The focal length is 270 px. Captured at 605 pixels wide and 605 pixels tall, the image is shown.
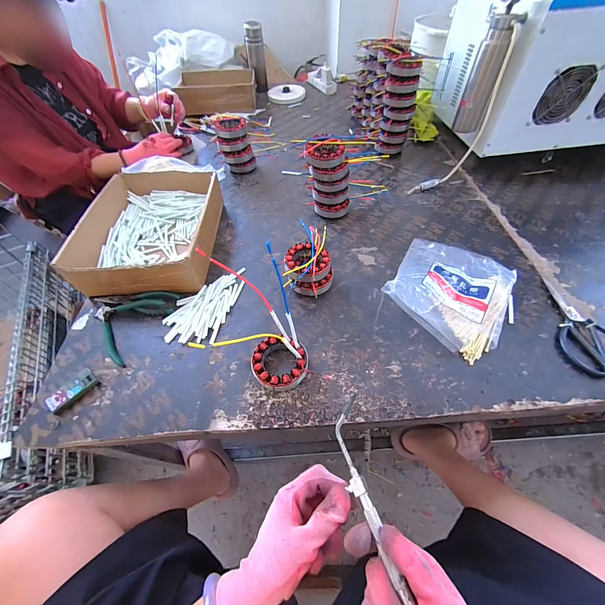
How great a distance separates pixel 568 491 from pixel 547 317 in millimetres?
651

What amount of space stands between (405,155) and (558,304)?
2.155ft

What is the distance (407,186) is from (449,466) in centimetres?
69.0

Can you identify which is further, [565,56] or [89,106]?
[89,106]

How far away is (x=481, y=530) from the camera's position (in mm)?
453

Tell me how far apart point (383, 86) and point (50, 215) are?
3.668ft

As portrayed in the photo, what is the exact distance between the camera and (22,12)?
0.647 metres

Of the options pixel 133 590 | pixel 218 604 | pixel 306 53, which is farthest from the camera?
pixel 306 53

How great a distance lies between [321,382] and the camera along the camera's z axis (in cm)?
42.8

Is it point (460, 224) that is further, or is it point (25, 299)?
point (25, 299)

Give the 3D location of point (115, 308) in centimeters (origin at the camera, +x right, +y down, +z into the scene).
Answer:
(-34.9, 1.2, 50.5)

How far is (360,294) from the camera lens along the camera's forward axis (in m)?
0.533

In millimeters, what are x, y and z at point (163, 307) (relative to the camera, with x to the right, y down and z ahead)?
(-263, 9, 511)

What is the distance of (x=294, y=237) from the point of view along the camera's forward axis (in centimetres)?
63.9

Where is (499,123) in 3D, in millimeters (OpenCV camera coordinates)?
(488, -444, 669)

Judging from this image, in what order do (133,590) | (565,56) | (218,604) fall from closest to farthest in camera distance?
(218,604) < (133,590) < (565,56)

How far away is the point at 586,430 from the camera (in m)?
0.720

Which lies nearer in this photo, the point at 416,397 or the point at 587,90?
the point at 416,397

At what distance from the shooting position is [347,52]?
3.969ft

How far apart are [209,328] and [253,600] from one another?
0.350m

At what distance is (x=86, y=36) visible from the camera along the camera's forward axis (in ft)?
4.654

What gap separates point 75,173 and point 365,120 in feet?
3.049

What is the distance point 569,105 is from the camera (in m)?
0.656
